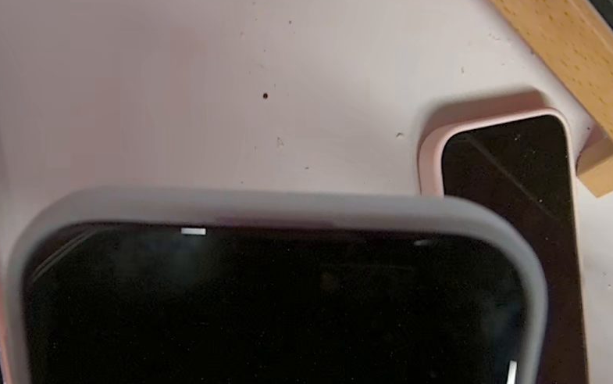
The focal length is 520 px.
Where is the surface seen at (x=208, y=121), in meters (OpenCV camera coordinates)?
(-0.036, -0.023, 0.186)

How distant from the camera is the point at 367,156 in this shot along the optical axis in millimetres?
214

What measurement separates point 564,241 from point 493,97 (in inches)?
2.74

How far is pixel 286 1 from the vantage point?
19.8 cm

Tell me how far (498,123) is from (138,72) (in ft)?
0.484

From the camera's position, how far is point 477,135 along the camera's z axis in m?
0.225

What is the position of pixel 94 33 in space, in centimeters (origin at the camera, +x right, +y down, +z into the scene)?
(-7.0, -4.8, 16.9)

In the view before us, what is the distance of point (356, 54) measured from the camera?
21.1 cm

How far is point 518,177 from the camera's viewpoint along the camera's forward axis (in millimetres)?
236

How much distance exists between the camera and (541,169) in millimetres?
241

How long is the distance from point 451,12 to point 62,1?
15.4cm

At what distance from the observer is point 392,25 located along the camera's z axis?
218 millimetres

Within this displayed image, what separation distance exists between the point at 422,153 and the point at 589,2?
7.5 cm

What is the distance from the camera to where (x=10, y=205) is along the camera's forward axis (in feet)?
0.519

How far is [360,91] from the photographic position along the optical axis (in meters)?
0.213

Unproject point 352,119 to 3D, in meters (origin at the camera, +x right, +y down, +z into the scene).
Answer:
(0.017, -0.026, 0.211)
